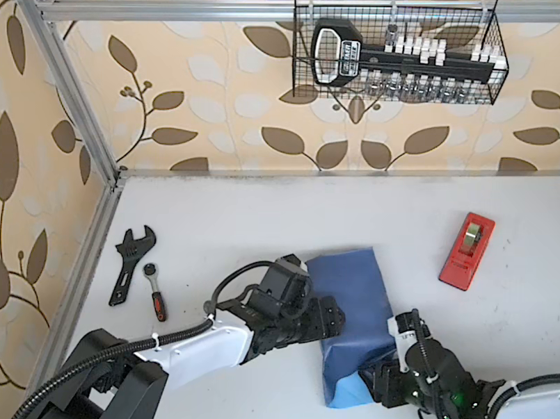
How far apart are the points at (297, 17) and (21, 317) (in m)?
0.735
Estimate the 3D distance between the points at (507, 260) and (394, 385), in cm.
42.3
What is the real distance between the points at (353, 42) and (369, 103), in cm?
28.7
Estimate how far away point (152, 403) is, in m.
0.467
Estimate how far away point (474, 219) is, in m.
1.053
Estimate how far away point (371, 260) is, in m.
1.003
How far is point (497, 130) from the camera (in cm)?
117.4
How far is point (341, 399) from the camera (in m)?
0.883
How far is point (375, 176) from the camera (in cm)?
123.6
